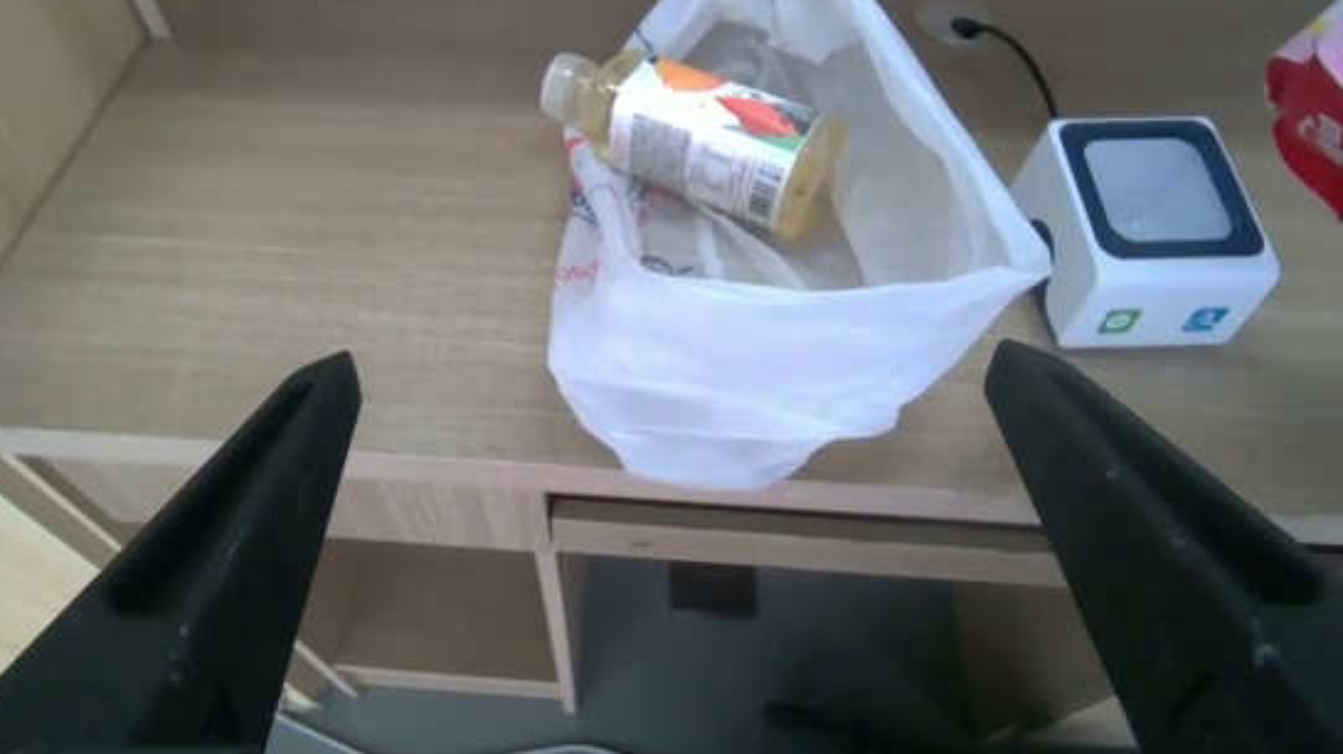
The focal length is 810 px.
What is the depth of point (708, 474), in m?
0.35
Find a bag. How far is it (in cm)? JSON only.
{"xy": [750, 348], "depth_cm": 29.9}
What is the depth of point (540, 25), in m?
0.56
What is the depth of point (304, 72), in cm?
52.9
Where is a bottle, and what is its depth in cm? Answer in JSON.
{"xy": [733, 146], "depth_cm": 41.8}
